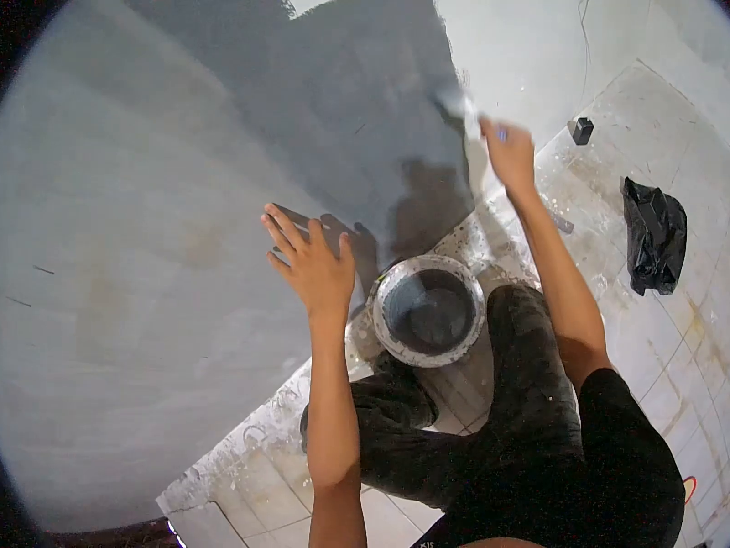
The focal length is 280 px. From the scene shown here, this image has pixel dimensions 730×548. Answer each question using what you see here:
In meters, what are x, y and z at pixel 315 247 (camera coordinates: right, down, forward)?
(-0.073, -0.039, 0.406)

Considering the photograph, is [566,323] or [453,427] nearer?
[566,323]

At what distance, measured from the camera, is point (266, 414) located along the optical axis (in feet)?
3.249

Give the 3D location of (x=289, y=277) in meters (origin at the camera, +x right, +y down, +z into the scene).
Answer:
(-0.116, 0.005, 0.419)

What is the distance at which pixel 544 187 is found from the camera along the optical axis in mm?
788

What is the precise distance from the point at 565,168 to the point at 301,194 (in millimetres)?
907

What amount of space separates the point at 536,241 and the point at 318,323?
314 millimetres

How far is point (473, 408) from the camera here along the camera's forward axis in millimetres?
740

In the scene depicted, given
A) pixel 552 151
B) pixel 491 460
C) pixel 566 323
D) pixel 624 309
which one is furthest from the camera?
pixel 552 151

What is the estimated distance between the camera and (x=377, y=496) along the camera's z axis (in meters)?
0.759

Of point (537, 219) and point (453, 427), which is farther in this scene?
point (453, 427)

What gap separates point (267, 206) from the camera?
400 mm

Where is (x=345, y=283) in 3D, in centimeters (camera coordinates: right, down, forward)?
(-2.7, 1.3, 39.0)

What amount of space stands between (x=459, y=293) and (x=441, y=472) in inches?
22.85

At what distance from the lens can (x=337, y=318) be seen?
0.365 metres

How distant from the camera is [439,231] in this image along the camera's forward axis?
0.838m

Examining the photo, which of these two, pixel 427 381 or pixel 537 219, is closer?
pixel 537 219

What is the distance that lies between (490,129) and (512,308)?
395 millimetres

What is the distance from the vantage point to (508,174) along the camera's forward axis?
0.322 metres

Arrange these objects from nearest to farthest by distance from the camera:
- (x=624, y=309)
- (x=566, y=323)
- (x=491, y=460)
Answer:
1. (x=566, y=323)
2. (x=491, y=460)
3. (x=624, y=309)

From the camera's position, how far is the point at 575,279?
298mm

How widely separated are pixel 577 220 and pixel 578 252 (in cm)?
11.5

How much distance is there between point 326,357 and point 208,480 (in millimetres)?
1407
